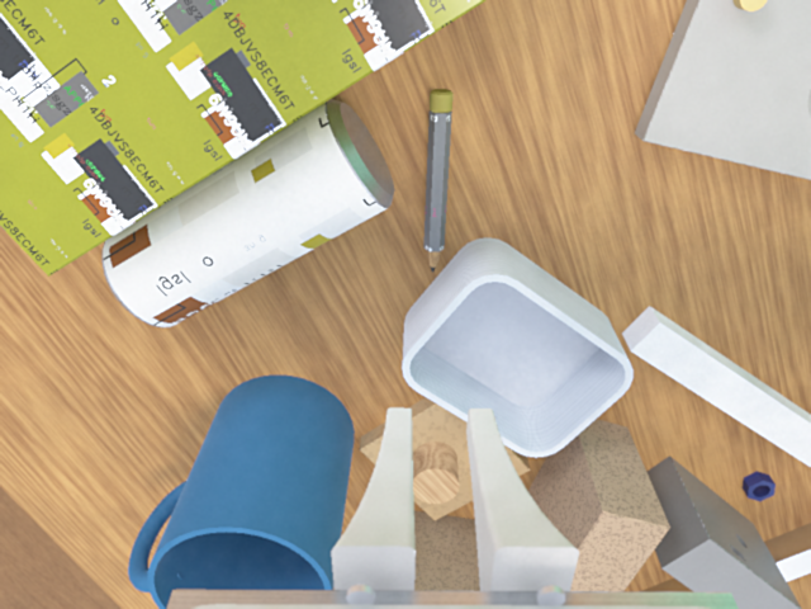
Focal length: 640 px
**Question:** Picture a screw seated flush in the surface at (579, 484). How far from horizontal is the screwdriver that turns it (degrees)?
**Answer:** About 0 degrees.

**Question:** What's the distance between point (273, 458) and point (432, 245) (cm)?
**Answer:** About 13.2 centimeters.

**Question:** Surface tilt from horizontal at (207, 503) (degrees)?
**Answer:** About 90 degrees.

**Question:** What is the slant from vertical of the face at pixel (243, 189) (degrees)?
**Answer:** About 53 degrees.

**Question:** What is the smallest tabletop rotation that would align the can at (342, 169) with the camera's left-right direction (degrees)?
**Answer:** About 30 degrees.

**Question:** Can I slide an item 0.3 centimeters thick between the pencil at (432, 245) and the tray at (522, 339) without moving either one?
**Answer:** Yes.

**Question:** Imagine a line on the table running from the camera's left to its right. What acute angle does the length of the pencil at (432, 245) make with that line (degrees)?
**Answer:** About 89 degrees.

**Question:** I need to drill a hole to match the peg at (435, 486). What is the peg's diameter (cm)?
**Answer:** About 2.7 centimeters.

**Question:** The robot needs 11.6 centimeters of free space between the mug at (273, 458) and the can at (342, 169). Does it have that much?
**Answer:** No.

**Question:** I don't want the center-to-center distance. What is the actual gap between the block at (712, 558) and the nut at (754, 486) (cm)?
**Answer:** About 1.4 centimeters.

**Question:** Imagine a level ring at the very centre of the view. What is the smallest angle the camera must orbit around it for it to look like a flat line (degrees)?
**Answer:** About 61 degrees.

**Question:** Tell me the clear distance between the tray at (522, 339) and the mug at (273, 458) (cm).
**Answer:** About 6.0 centimeters.

